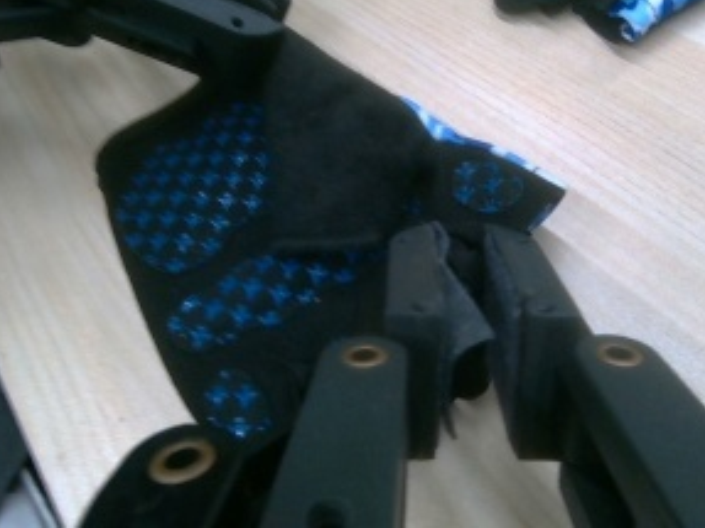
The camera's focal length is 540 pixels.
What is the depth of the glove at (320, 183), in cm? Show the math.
Physical span ≈ 7.4 cm
Endpoints: (149, 326), (416, 105)
Apparent span = √((416 - 149)² + (326 - 105)²) = 347 px
Depth = focal length × physical span / apparent span = 540 × 7.4 / 347 = 11.5 cm
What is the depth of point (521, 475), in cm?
10.2
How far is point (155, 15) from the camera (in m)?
0.132
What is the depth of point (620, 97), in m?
0.138
